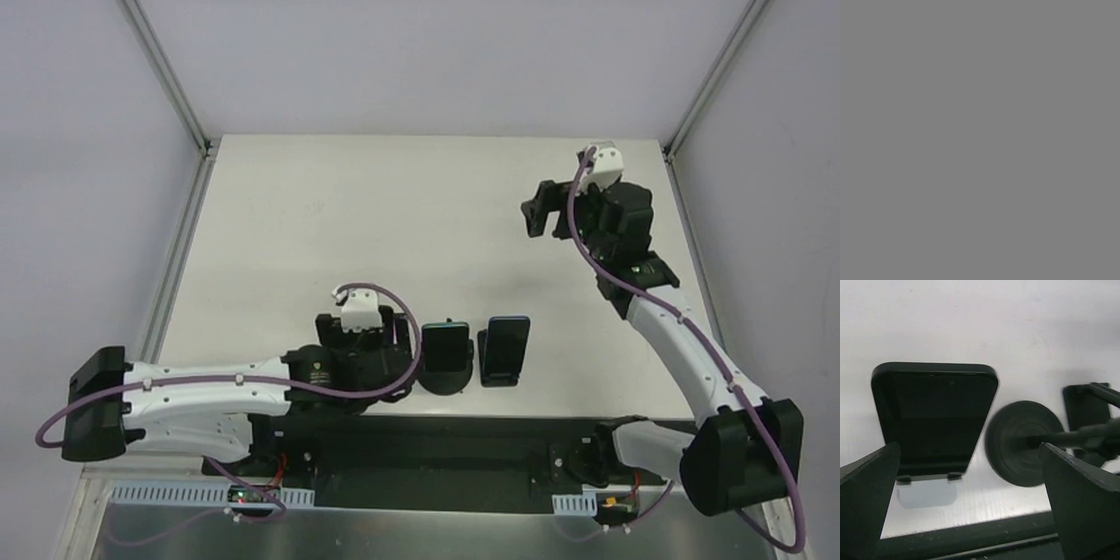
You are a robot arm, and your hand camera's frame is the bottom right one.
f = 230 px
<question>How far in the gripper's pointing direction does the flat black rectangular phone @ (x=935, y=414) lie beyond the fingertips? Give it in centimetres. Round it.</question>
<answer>about 2 cm</answer>
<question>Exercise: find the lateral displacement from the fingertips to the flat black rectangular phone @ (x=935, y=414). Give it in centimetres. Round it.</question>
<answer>left by 2 cm</answer>
